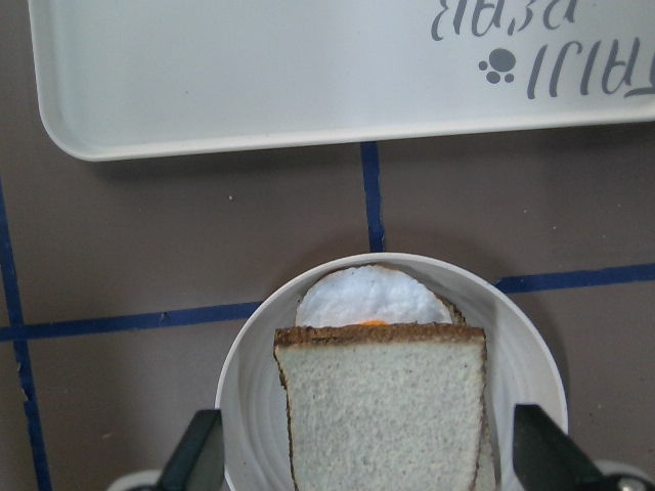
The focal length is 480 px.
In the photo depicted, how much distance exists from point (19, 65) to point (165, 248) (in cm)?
14.5

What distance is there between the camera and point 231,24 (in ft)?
0.917

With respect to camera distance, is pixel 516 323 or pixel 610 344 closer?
pixel 516 323

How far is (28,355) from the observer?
1.029 feet

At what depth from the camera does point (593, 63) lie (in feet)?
0.869

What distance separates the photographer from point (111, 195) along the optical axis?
298mm

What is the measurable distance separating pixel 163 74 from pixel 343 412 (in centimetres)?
22.2

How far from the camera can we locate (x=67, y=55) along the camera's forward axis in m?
0.289

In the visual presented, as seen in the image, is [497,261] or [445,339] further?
[497,261]

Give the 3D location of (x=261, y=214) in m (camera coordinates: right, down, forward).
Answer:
(-0.042, -0.019, 0.291)

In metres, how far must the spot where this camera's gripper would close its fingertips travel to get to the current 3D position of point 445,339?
0.091

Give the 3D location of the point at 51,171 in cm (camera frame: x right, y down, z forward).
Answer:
(-17.6, -4.7, 30.0)

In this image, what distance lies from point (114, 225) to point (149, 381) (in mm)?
103

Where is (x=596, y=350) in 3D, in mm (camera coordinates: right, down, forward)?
(158, 62, 282)

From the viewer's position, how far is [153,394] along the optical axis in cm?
30.9

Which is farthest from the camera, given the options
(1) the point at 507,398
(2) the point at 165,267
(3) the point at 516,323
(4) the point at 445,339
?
(2) the point at 165,267

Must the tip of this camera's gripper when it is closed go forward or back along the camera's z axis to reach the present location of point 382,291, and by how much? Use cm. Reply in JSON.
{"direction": "forward", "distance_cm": 10.5}

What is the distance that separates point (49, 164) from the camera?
0.300m

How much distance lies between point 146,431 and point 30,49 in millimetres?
253

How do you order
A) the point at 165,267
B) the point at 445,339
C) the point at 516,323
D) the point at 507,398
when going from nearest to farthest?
the point at 445,339 → the point at 516,323 → the point at 507,398 → the point at 165,267

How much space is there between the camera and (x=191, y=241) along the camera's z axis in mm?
297

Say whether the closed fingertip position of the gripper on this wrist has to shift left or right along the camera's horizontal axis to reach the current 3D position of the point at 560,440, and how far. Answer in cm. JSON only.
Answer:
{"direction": "right", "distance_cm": 4.7}

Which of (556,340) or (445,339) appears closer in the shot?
(445,339)

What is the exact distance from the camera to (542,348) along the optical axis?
10.04 inches

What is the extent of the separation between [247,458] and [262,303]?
0.310 ft

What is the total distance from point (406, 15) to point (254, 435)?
0.265 m

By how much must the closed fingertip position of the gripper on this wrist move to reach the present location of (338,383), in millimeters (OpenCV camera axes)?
(-7, 14, 89)
